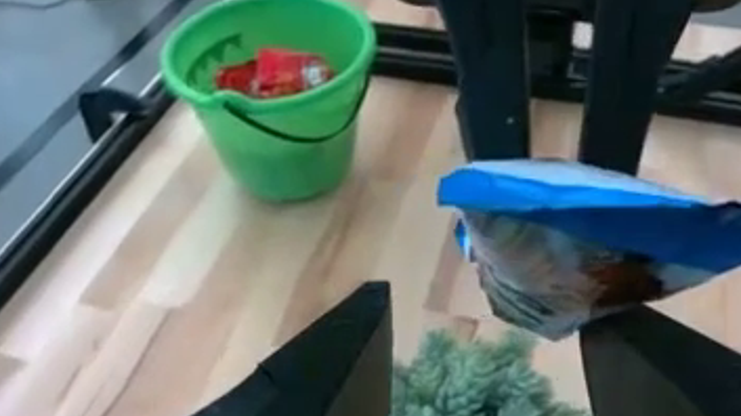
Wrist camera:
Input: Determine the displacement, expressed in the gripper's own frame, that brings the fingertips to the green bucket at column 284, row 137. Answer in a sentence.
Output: It's 11.8 centimetres left, 7.8 centimetres down and 39.3 centimetres forward in the gripper's frame.
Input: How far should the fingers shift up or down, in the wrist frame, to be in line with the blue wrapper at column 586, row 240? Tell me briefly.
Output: 2.4 centimetres up in the tool frame.
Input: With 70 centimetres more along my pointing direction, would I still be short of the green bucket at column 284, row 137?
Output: no
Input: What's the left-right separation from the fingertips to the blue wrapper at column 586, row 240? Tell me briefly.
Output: 0.8 centimetres right.
